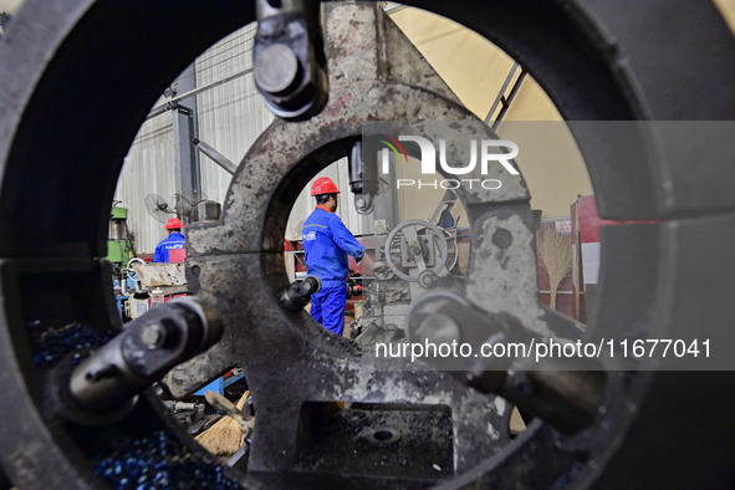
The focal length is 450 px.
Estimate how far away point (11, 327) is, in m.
1.304
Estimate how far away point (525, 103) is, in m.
4.988
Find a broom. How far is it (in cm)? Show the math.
Location: (224, 430)
Opposite edges: (215, 455), (245, 392)
Apparent size = sqrt((245 - 215)^2 + (455 - 392)^2) = 70 px
Physical size: about 37.5 cm
Depth = focal length * physical size / apparent size = 450 * 37.5 / 70 = 241.1 cm
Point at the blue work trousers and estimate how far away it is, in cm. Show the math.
Location: (330, 307)
Opposite edges: (328, 287), (331, 331)
Apparent size = sqrt((331 - 328)^2 + (331 - 287)^2) = 44 px
Physical size: about 35.5 cm
Depth = focal length * physical size / apparent size = 450 * 35.5 / 44 = 363.1 cm
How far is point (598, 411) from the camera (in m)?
1.285
